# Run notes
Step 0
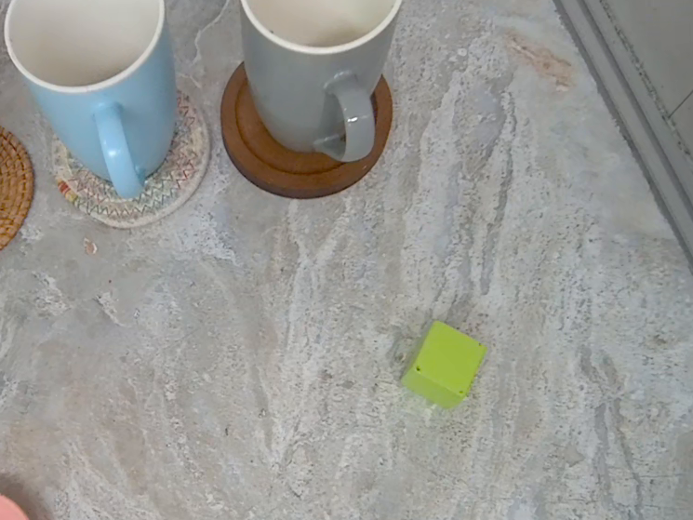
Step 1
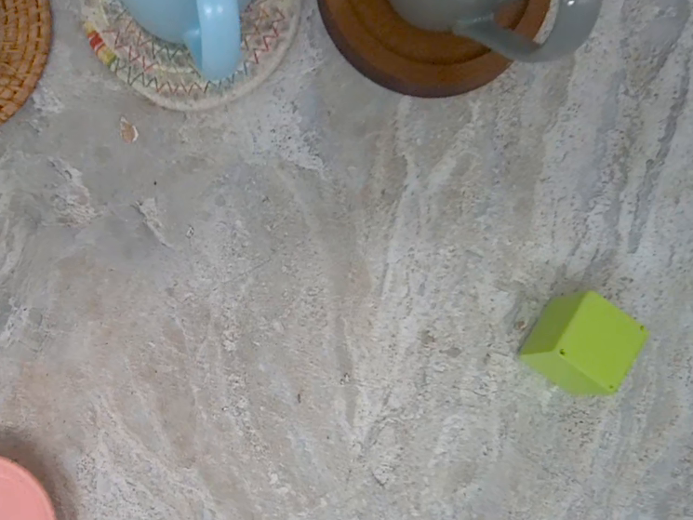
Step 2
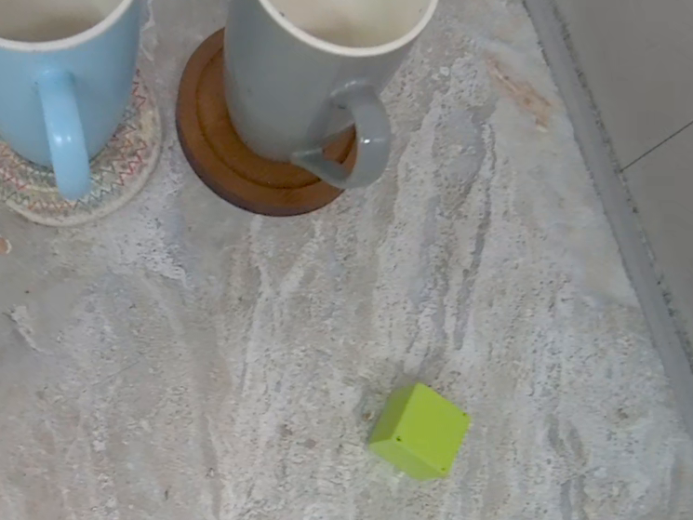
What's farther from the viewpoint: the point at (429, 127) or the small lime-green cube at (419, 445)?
point at (429, 127)
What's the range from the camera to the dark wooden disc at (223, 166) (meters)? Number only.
0.327
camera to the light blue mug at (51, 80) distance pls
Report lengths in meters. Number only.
0.215
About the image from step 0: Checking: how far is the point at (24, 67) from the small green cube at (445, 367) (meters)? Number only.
0.256
